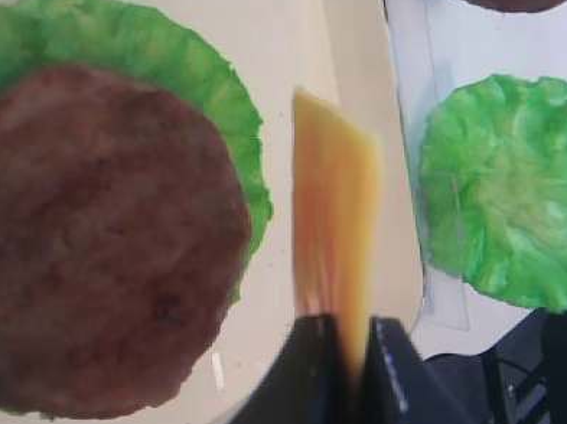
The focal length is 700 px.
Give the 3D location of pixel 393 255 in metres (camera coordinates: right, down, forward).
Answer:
(0.049, 0.020, 0.314)

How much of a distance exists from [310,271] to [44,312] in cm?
8.1

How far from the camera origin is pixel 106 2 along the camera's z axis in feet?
0.661

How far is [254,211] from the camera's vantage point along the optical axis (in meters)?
0.238

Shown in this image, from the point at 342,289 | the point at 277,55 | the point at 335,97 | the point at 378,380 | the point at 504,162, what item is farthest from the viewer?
the point at 504,162

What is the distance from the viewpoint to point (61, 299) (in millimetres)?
182

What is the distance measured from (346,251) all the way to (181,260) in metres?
0.096

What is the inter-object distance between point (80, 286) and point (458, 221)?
0.633 ft

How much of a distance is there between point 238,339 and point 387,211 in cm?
8.5

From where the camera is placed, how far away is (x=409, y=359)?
0.099 meters

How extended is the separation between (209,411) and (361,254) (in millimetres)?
182

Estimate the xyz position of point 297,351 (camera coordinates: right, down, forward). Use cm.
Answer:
(0.2, 2.0, 10.3)

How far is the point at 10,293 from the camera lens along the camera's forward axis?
0.174m

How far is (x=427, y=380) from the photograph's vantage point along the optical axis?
9.3cm

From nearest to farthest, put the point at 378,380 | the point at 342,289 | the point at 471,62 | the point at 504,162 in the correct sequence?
the point at 378,380 < the point at 342,289 < the point at 504,162 < the point at 471,62

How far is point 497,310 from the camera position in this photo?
1.334 feet

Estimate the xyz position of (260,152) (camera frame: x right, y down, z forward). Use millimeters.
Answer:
(-8, -20, 239)

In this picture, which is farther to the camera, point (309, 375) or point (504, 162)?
point (504, 162)

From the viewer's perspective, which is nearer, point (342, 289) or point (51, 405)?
point (342, 289)

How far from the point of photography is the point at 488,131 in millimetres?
319

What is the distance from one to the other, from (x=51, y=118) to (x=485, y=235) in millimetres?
230

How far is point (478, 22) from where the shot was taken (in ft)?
1.177

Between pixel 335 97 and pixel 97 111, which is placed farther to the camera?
pixel 335 97
